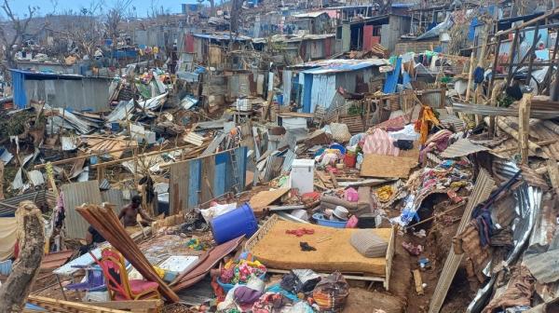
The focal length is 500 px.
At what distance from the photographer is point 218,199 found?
11578 mm

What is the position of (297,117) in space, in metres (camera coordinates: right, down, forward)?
(0.68, -1.44, 18.50)

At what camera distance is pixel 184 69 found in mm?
30875

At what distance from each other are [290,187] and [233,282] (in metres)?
4.14

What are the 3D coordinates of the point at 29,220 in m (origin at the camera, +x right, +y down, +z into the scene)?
(-1.59, 0.40, 3.14)

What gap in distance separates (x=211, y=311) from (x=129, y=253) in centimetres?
124

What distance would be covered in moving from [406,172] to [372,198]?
1.90m

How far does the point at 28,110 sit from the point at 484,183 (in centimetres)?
1806

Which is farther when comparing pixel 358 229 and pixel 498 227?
pixel 358 229

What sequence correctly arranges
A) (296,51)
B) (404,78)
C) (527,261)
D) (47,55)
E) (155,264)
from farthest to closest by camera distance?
1. (47,55)
2. (296,51)
3. (404,78)
4. (155,264)
5. (527,261)

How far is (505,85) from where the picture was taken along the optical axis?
35.4 ft

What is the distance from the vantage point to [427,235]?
876 centimetres

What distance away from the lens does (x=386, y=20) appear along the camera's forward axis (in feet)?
97.6

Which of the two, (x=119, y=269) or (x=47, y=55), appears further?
(x=47, y=55)

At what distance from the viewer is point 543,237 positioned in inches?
197

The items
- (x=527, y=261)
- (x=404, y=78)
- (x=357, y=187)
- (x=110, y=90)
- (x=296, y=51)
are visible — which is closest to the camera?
(x=527, y=261)

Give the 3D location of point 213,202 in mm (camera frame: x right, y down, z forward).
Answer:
(-1416, 994, 10680)

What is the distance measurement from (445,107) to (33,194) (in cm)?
1228

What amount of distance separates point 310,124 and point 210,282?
12.5 metres

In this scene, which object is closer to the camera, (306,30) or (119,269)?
(119,269)

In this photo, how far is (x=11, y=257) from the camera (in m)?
9.97

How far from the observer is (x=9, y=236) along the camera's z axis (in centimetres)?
1030

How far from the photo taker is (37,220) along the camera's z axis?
10.4 ft
